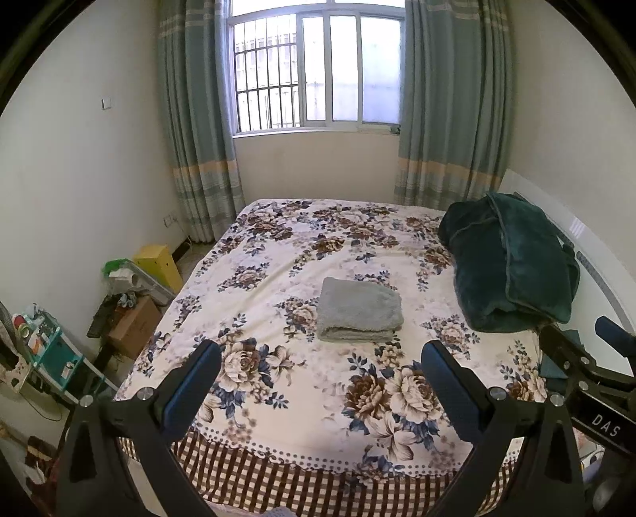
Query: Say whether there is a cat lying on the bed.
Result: No, there isn't.
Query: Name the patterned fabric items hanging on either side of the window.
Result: Curtains.
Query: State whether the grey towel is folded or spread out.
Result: Folded.
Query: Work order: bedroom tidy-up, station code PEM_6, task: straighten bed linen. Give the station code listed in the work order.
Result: The station code is PEM_6.
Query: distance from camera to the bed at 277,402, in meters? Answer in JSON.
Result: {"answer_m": 0.62}
